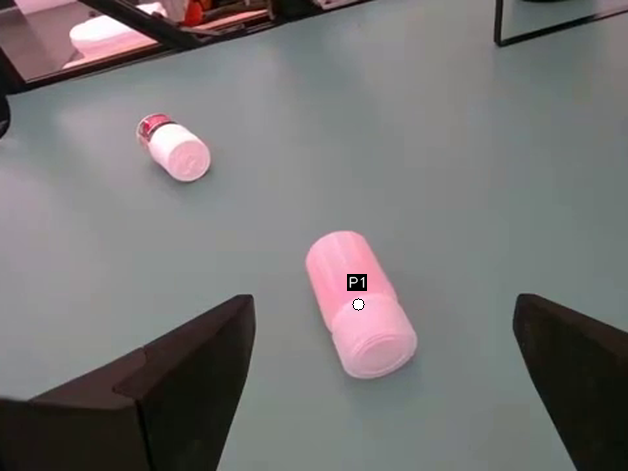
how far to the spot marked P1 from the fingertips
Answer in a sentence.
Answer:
Distance from the claw tips to the spot marked P1 is estimated at 6.3 centimeters.
